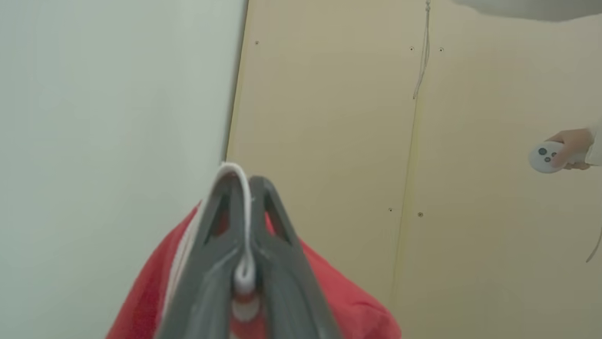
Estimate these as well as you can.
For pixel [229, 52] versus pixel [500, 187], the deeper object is pixel [229, 52].
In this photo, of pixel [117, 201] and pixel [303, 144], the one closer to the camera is pixel [117, 201].
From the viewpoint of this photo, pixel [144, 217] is 89 cm away.
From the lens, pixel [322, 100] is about 98 cm away.
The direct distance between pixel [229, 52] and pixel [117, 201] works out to 65 cm.
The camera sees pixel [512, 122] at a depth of 90 cm.
